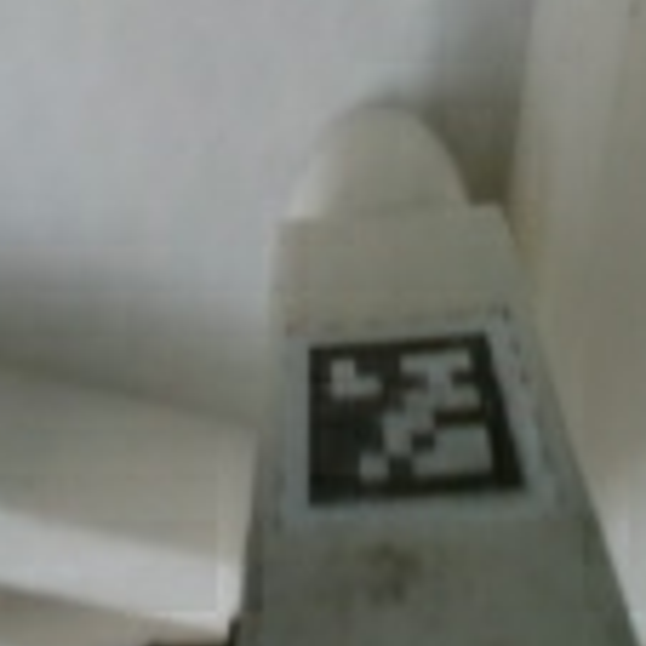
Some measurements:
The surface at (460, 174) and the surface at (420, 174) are 1.7 centimeters apart.
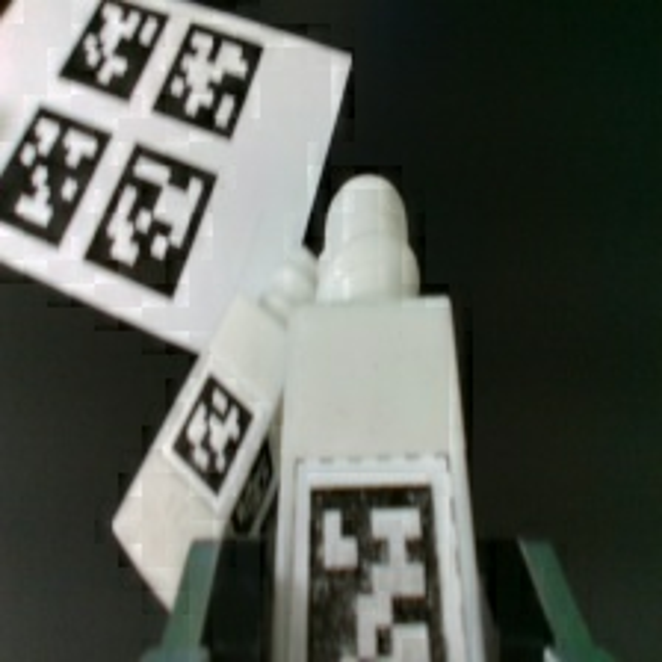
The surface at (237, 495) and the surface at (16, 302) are 12.6 centimeters apart.
